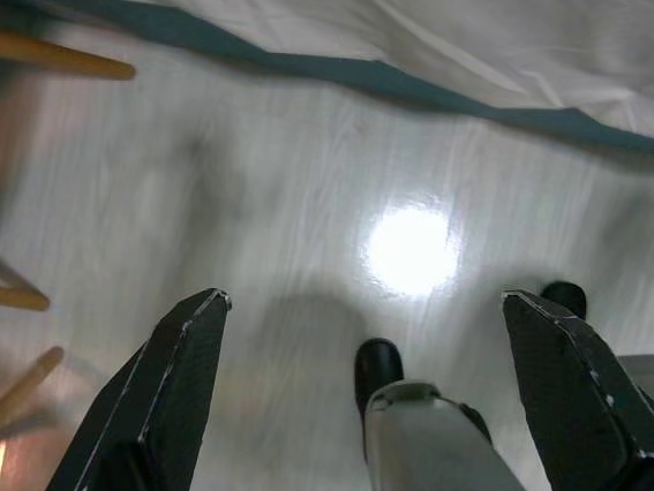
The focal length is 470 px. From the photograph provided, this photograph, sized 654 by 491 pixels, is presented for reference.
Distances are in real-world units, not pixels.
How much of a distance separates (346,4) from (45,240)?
1.747 ft

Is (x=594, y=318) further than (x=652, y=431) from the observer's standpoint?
Yes

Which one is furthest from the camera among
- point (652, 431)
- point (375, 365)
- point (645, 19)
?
point (375, 365)

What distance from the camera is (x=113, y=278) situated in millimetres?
654

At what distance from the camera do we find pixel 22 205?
65.4cm

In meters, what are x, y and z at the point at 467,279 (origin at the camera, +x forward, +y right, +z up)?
(0.634, 0.191, -0.046)

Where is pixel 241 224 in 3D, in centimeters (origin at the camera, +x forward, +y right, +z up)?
(64.4, -11.6, 2.9)

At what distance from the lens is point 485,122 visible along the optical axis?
622 mm

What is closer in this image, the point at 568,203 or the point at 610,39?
the point at 610,39

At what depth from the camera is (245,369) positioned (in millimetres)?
651

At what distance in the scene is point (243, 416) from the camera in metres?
0.66

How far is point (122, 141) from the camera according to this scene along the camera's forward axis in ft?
2.11

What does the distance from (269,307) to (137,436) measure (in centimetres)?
58.6

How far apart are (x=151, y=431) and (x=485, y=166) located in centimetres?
61.9

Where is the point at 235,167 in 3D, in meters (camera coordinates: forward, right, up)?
(0.639, -0.123, 0.105)

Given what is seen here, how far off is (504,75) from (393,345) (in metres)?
0.38

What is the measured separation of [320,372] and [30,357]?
407 millimetres

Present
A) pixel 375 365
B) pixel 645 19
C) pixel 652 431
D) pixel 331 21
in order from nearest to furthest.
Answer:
pixel 652 431, pixel 645 19, pixel 331 21, pixel 375 365

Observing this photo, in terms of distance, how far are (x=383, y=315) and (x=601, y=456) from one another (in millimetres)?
576

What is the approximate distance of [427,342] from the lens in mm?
641

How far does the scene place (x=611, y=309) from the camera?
2.049 feet

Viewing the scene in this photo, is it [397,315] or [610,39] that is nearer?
[610,39]

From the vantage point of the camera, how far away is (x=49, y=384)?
0.67 m
